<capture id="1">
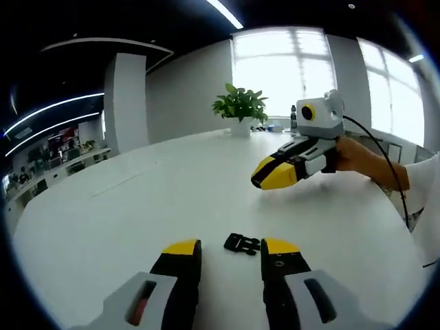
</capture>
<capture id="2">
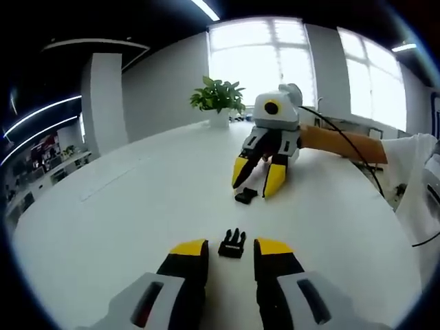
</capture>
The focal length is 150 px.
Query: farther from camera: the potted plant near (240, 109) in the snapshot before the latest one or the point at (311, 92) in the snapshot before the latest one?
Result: It would be the point at (311, 92) in the snapshot before the latest one.
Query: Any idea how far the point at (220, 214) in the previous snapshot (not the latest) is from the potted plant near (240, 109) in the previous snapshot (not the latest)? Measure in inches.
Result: ~32.0 inches
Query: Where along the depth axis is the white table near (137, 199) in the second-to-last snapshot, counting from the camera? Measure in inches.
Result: Roughly 8.6 inches from the viewpoint.
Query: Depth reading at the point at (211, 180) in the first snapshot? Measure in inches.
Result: Close to 11.0 inches.
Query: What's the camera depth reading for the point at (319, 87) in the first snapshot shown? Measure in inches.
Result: 65.5 inches from the camera.
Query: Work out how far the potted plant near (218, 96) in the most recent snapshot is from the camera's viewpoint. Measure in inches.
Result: The potted plant near (218, 96) in the most recent snapshot sits about 32.8 inches away.
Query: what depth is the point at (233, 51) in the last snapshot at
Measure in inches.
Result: Maybe 72.9 inches.
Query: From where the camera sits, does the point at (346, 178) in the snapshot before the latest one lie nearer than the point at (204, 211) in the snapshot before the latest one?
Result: no
